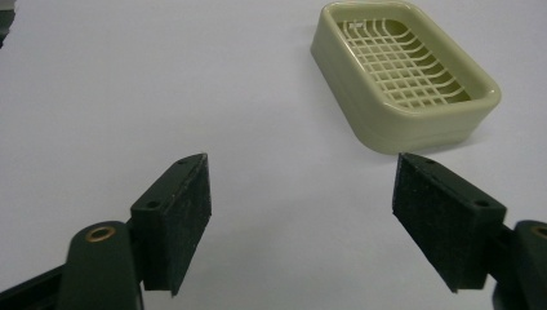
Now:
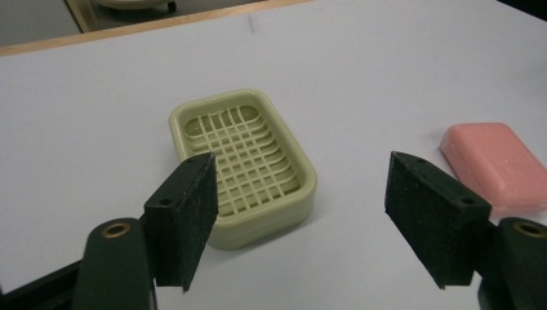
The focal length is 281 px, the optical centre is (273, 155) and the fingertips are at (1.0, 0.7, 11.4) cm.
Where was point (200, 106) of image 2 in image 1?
[349, 8]
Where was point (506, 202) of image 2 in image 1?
out of view
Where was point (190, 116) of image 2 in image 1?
[338, 18]
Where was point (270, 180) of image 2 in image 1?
[431, 92]
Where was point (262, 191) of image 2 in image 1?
[425, 99]
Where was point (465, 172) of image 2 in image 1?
out of view
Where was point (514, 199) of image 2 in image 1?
out of view
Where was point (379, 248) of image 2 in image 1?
out of view
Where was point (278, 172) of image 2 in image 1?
[439, 86]
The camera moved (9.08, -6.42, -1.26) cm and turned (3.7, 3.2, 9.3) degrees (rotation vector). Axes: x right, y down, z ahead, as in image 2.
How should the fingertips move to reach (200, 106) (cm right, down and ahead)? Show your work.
Match in image 1: (349, 8)
Lens distortion: small
With the camera's turn undone = (349, 8) rotated by (-3.7, -3.2, -9.3) degrees = (308, 23)
Shift in x = 308 - 200 = 108 px
Pixels from centre = 308 - 273 = 35 px
Depth = (focal length · move right - pixels from centre · move ahead) / shift = (281 · 9.08 - 35 · (-1.26)) / 108 = (2551.48 - (-44.1)) / 108 = 2595.58 / 108 = 24.0 cm
Right of the camera = (x - centre x) · depth / focal length = (200 - 273) · 24.0 / 281 = -6.2 cm
Down from the camera = (y - centre y) · depth / focal length = (106 - 155) · 24.0 / 281 = -4.2 cm
From the fingertips = (right, down, depth) - fingertips = (-6.2, -4.2, 24.0) - (1.0, 0.7, 11.4) = (-7.2, -4.9, 12.6) cm
Is that point where the fingertips would close? no
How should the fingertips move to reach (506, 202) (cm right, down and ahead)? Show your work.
Match in image 1: out of view, so can't triangulate
Depth ≈ 19.4 cm
Right of the camera ≈ 16.3 cm
Down from the camera ≈ 3.3 cm
From the fingertips = (right, down, depth) - fingertips = (16.3, 3.3, 19.4) - (1.0, 0.7, 11.4) = (15.3, 2.6, 8.0) cm
Is that point where the fingertips would close? no
